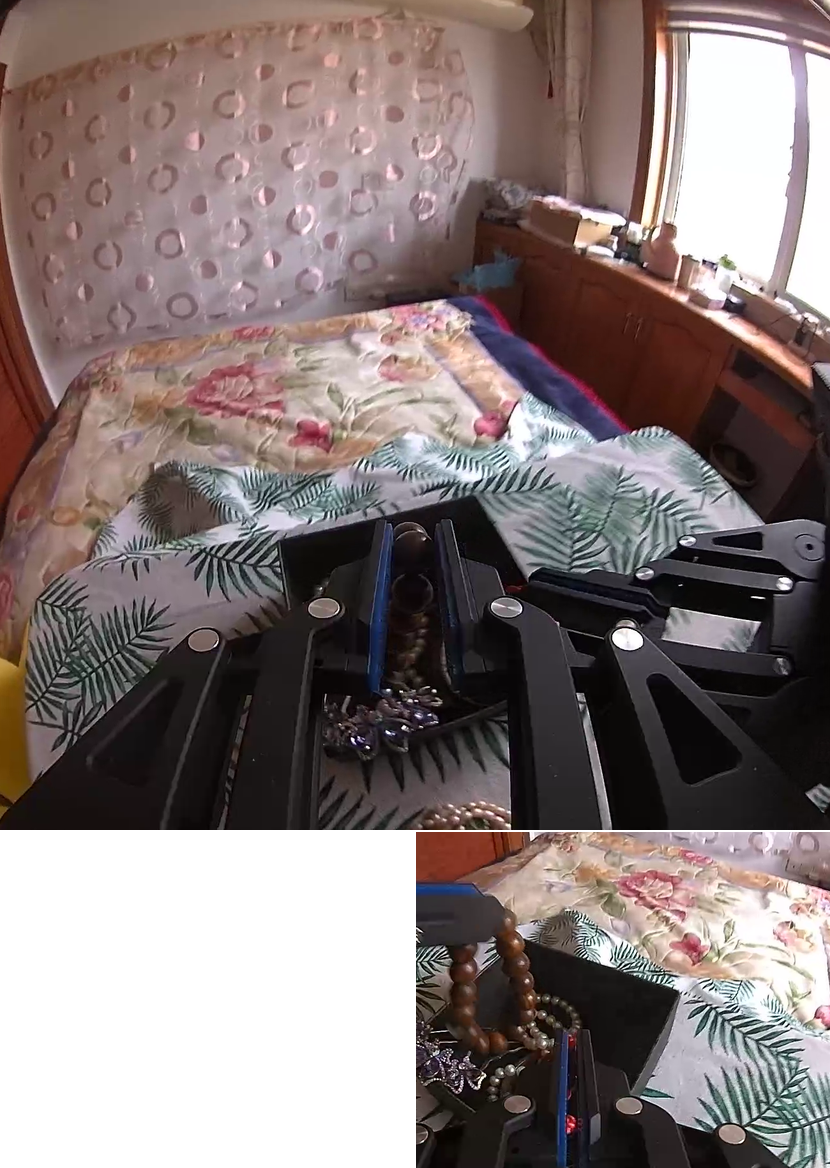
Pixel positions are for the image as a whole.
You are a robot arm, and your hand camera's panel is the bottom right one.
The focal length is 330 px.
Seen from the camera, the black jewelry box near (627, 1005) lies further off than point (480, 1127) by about 14.8 cm.
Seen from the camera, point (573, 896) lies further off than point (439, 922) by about 82.9 cm.
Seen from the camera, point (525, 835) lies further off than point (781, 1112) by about 180.0 cm.
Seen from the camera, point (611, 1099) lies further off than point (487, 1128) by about 2.1 cm.
